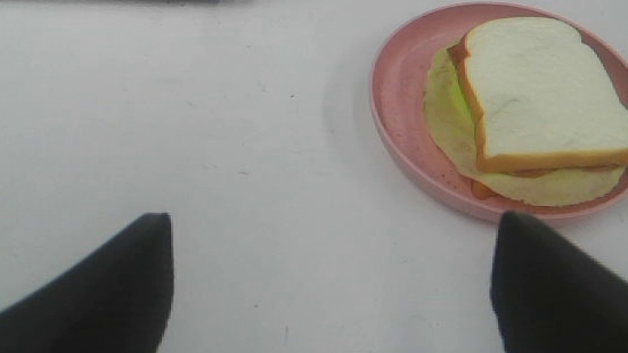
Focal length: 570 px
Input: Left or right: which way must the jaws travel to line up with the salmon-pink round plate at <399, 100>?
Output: Hmm, right.
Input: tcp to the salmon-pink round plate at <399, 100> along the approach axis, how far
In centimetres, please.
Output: Something like 32.0 centimetres.
